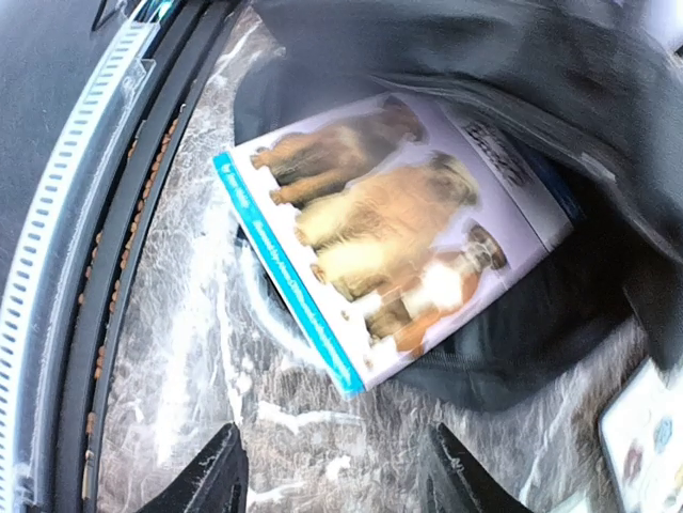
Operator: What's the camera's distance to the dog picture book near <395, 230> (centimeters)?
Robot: Close to 20.3 cm.
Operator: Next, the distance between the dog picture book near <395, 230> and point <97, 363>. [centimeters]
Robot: roughly 22.9 cm
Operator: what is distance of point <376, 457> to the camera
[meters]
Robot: Close to 0.225 m.
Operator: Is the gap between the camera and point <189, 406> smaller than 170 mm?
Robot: no
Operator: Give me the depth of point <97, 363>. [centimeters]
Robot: Looks like 22.4 cm.
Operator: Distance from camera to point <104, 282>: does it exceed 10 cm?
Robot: yes
